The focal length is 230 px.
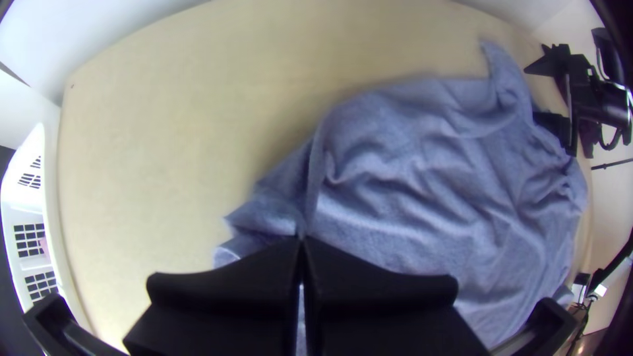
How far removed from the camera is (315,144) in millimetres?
166

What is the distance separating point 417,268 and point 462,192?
84mm

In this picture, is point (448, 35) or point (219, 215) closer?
point (219, 215)

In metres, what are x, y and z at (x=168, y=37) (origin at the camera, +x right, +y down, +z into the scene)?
(-0.143, -0.157, 0.178)

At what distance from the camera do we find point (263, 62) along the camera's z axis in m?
0.179

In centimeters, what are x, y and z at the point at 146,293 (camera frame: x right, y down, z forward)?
(-14.1, 10.2, 15.5)

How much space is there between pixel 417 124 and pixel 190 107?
0.642ft

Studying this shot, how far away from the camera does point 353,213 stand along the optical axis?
0.542 feet

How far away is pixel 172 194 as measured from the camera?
165 mm

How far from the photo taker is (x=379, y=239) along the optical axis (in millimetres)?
168

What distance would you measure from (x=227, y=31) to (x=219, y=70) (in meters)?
0.050

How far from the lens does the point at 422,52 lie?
0.191 meters

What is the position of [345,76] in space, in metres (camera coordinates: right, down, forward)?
(0.039, -0.092, 0.182)

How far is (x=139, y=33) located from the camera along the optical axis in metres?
0.177

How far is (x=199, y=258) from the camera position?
162 mm

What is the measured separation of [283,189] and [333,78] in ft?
0.346

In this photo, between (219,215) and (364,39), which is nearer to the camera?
(219,215)

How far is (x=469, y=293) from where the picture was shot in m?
0.162

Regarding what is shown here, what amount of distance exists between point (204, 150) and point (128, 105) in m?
0.109

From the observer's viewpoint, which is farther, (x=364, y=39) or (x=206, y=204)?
(x=364, y=39)

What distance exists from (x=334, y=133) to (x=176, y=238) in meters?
0.153
